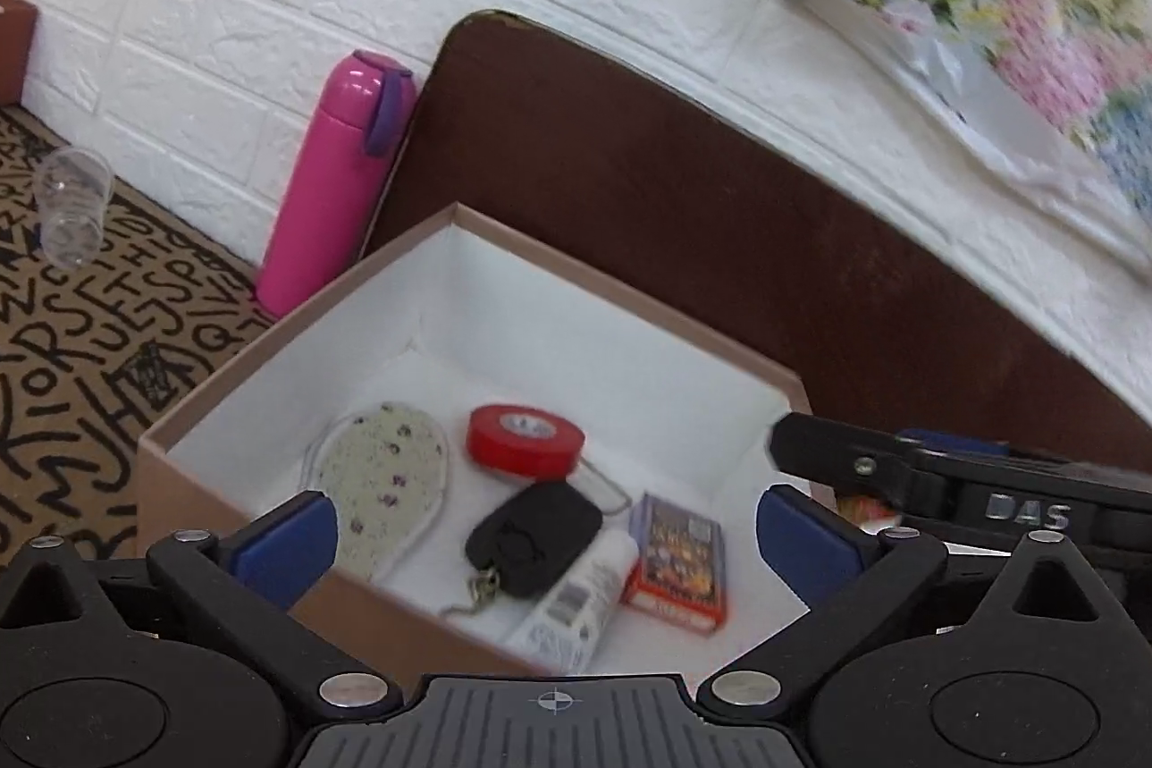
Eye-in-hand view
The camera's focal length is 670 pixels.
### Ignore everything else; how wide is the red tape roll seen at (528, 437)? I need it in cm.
7.0

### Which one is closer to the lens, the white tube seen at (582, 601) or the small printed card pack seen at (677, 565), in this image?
white tube

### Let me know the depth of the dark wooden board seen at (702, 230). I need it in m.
0.421

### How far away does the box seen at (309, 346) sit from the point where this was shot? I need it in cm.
28.5

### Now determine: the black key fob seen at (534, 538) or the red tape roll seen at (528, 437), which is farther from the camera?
red tape roll

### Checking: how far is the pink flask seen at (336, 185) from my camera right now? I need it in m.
0.411

